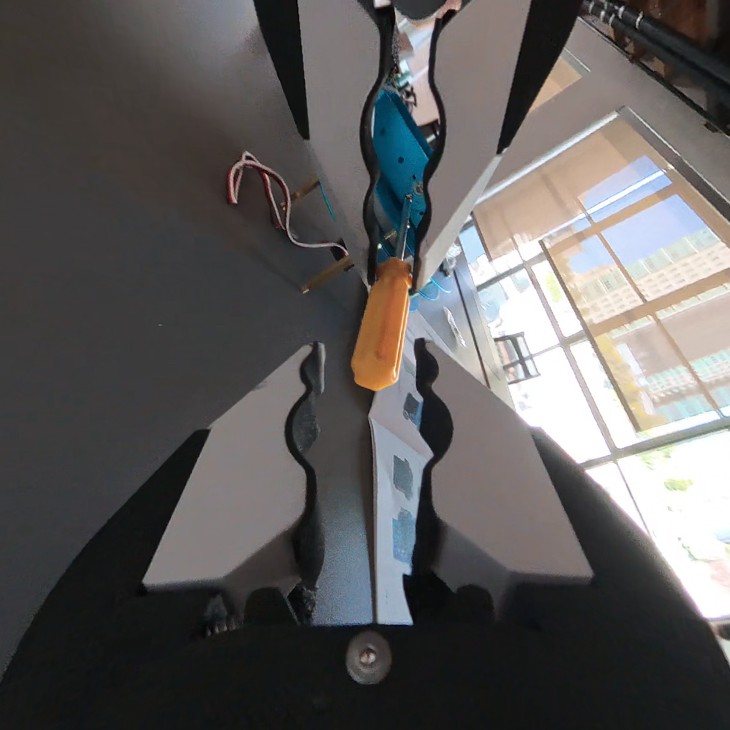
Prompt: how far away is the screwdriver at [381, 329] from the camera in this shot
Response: about 0.14 metres

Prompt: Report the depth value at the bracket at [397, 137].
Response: about 0.24 metres

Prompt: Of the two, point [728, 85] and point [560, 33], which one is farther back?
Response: point [728, 85]

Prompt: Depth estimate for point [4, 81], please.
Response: about 0.15 metres

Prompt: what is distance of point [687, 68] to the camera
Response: about 3.42 metres

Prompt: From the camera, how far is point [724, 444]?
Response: about 2.84 metres

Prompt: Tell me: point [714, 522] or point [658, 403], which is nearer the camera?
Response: point [714, 522]

